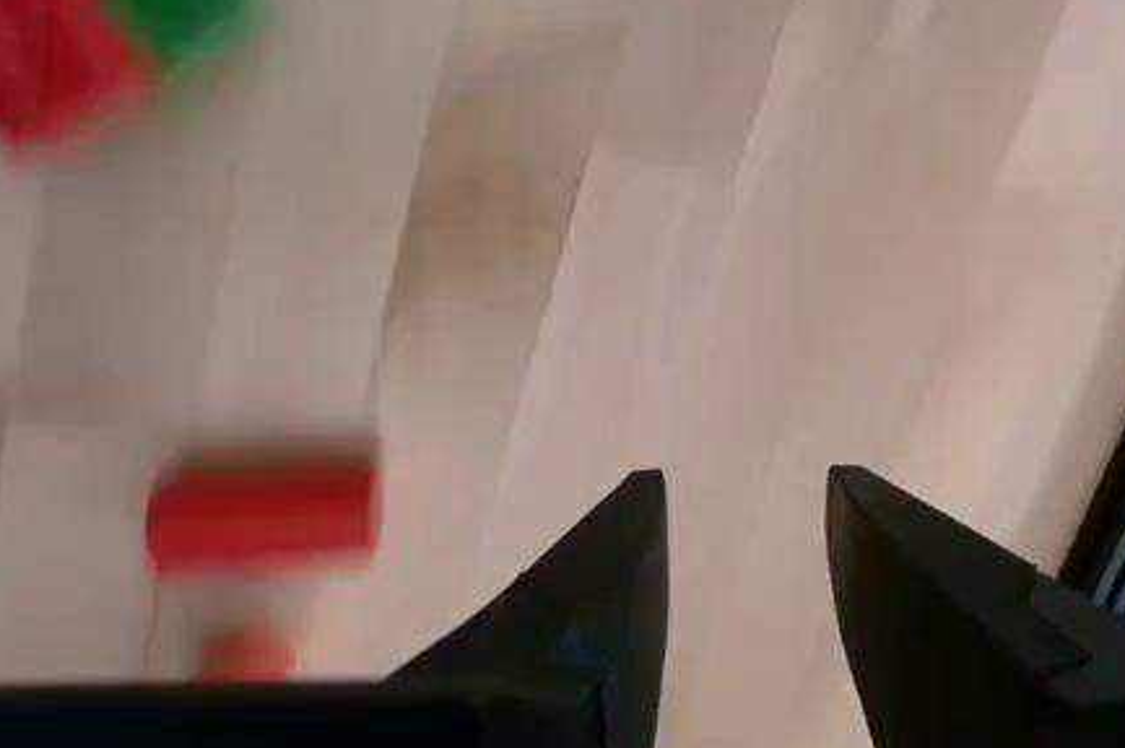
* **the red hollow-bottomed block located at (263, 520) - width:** 2.9 centimetres.
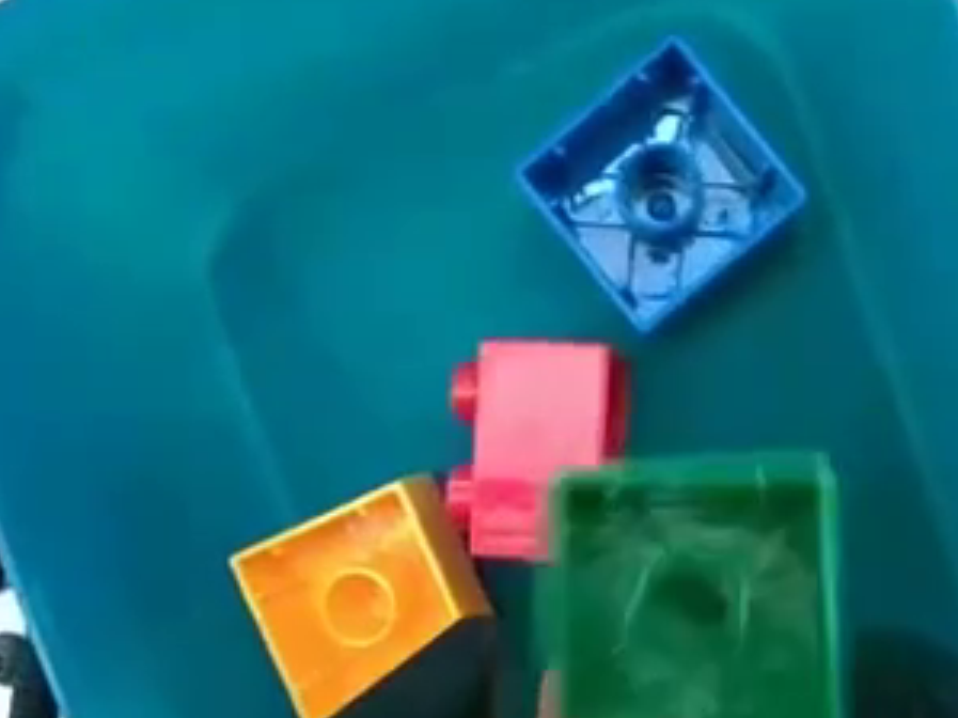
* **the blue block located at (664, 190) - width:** 3.2 centimetres.
